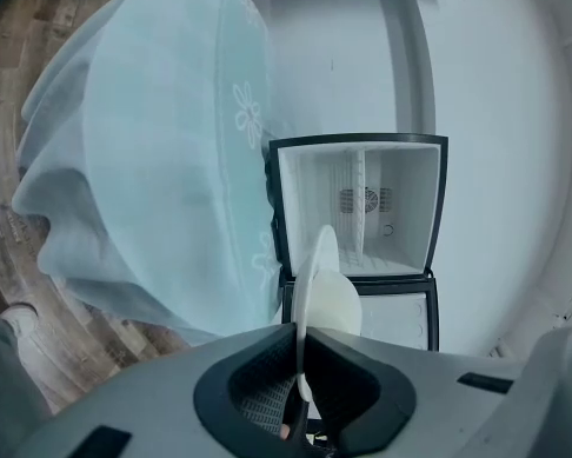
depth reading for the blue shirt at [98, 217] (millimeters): not in frame
